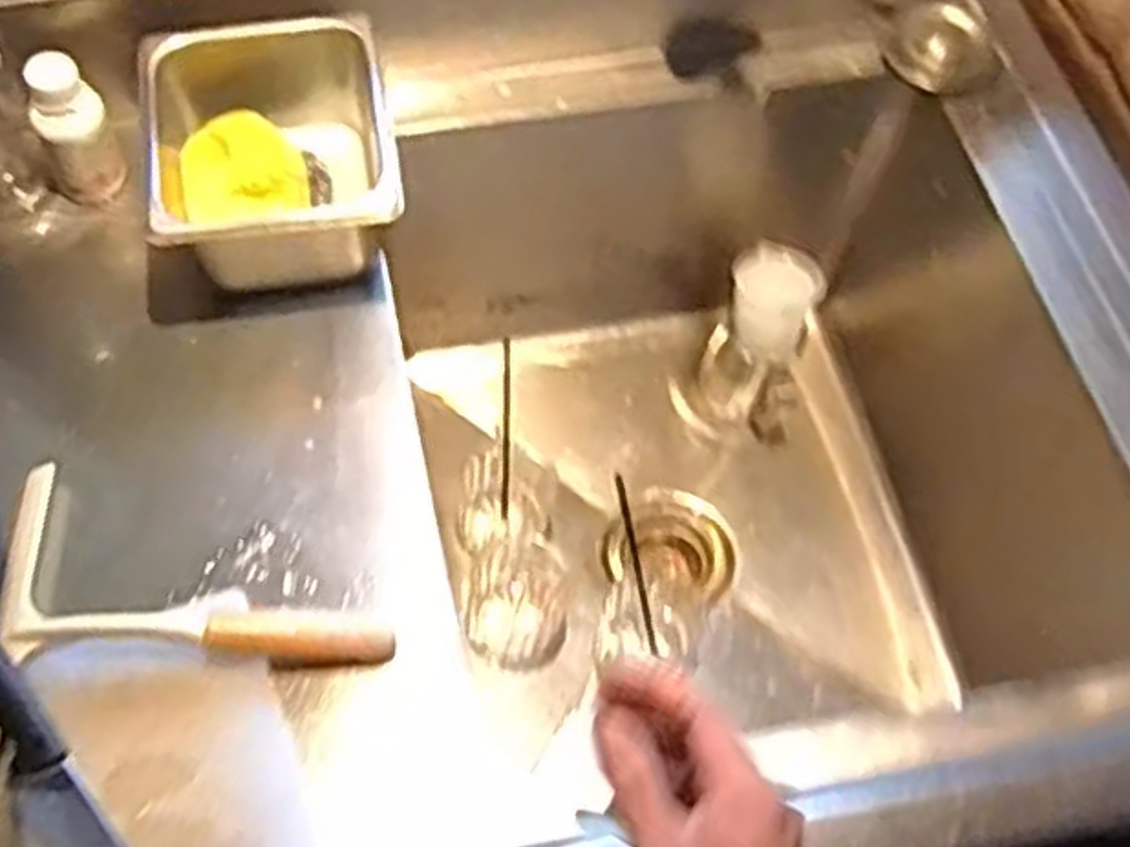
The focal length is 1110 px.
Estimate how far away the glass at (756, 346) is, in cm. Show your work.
Endpoints: (790, 246), (719, 428)
Physical size ≈ 17.9 cm
Size in the image = sqrt((790 - 719)^2 + (428 - 246)^2) = 195 px
Distance from the camera = focal length * physical size / size in the image = 1110 * 17.9 / 195 = 101.9 cm
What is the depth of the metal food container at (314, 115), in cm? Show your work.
Endpoints: (275, 20), (275, 291)
Physical size ≈ 18.6 cm
Size in the image = 291 - 20 = 271 px
Distance from the camera = focal length * physical size / size in the image = 1110 * 18.6 / 271 = 76.2 cm
